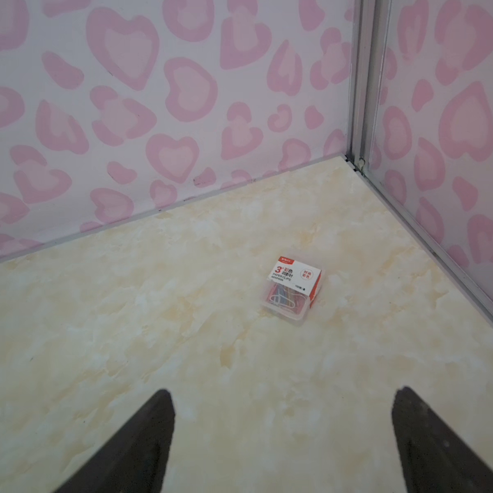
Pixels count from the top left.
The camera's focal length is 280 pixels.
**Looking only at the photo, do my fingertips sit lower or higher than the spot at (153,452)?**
higher

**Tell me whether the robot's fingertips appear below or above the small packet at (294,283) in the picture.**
below

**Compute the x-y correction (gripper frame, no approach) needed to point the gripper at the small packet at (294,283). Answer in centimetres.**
right 2 centimetres and down 7 centimetres

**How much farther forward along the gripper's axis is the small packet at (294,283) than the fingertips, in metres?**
roughly 0.17 metres

